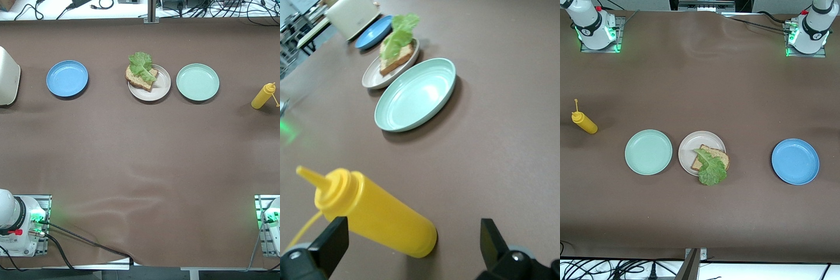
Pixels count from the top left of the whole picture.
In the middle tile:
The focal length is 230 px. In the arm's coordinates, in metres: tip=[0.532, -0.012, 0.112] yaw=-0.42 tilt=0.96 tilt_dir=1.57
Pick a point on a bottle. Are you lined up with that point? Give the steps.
Bottle: at (377, 213)
Where the gripper would land if it went straight down: (476, 258)
Offset right in the picture: about -0.043 m
Offset up in the picture: about 0.019 m
Picture right, in the arm's axes = (cos(yaw), sin(yaw)) = (cos(-0.42), sin(-0.42)) = (0.913, -0.408)
Picture up, in the arm's axes = (-sin(yaw), cos(yaw)) = (0.408, 0.913)
Move = offset right * picture right + offset up * picture up = -0.043 * (0.913, -0.408) + 0.019 * (0.408, 0.913) = (-0.032, 0.035) m
New position = tip + move = (0.532, -0.012) + (-0.032, 0.035) = (0.500, 0.023) m
Length of the move = sqrt((-0.032)^2 + 0.035^2) = 0.047 m
Lined up (within 0.02 m)? 0.047 >= 0.02, so no
